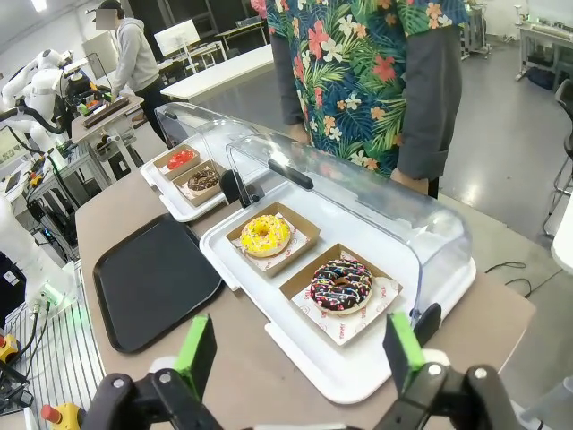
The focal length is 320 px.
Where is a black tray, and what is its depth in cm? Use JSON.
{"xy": [154, 279], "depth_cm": 63.6}
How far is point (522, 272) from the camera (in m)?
1.219
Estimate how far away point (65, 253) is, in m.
2.133
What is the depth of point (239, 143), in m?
0.591
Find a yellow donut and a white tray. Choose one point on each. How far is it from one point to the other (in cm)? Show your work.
Yellow donut: pixel (265, 236), depth ≈ 59.9 cm
White tray: pixel (346, 372), depth ≈ 39.8 cm
Offset across the image ≈ 21.1 cm
Depth offset = 59.9 − 39.8 = 20.1 cm
Distance = √(offset across the image² + depth offset²) = √(21.1² + 20.1²) = 29.1 cm
